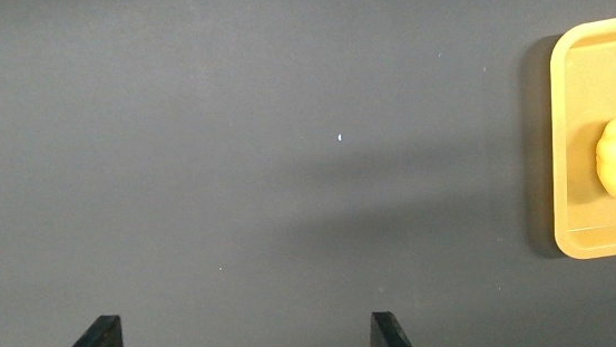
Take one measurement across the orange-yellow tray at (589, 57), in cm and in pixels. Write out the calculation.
True span: about 26.2 cm
Opposite edges: (589, 23), (589, 257)
Apparent span = 257 - 23 = 234 px
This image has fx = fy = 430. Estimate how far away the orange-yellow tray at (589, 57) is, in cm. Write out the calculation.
Depth = focal length * true span / apparent span = 430 * 26.2 / 234 = 48.1 cm
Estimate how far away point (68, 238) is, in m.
0.541
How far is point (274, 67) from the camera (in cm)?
49.0
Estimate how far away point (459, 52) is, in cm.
48.0
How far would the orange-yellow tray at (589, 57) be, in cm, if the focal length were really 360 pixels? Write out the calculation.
Depth = focal length * true span / apparent span = 360 * 26.2 / 234 = 40.3 cm
